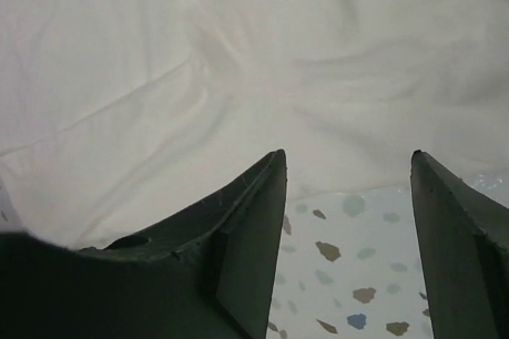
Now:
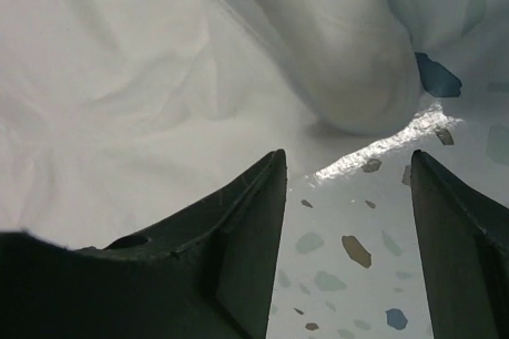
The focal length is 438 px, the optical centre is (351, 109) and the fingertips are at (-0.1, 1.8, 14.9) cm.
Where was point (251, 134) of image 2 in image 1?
[478, 124]
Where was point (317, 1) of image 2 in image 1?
out of view
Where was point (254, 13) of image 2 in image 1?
out of view
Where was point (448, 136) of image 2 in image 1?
out of view
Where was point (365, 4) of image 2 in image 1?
out of view
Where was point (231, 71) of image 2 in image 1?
[487, 65]
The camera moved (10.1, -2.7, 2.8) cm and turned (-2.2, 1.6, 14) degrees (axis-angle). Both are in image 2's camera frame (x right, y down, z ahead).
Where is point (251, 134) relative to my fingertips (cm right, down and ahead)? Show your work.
Match in image 1: (478, 124)
Lens distortion: small
Without the rotation = (478, 124) rotated by (2.2, -1.6, -14) degrees = (463, 78)
Parallax in x = 463 - 251 = 212 px
Pixels from centre = 463 - 351 = 112 px
Depth = (focal length * move right - pixels from centre * move ahead) / parallax = (438 * 10.1 - 112 * 2.8) / 212 = (4423.8 - 313.6) / 212 = 4110.2 / 212 = 19.4 cm
Right of the camera = (x - centre x) * depth / focal length = (251 - 351) * 19.4 / 438 = -4.4 cm
Down from the camera = (y - centre y) * depth / focal length = (134 - 109) * 19.4 / 438 = 1.1 cm
Offset = (right, down, depth) - fingertips = (-4.4, 1.1, 19.4) - (-0.1, 1.8, 14.9) = (-4.3, -0.7, 4.5) cm
Is that point where the fingertips would close? no
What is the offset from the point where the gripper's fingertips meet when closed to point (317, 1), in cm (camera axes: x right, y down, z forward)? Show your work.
Match in image 1: out of view, so can't triangulate
Depth by eye ≈ 15.5 cm
Right of the camera = (x - centre x) * depth / focal length = (317 - 351) * 15.5 / 438 = -1.2 cm
Down from the camera = (y - centre y) * depth / focal length = (1 - 109) * 15.5 / 438 = -3.8 cm
Offset = (right, down, depth) - fingertips = (-1.2, -3.8, 15.5) - (-0.1, 1.8, 14.9) = (-1.1, -5.6, 0.6) cm
Is that point where the fingertips would close? no
